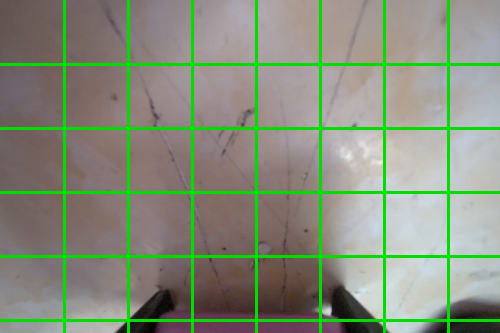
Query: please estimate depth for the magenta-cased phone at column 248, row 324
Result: 7.6cm.
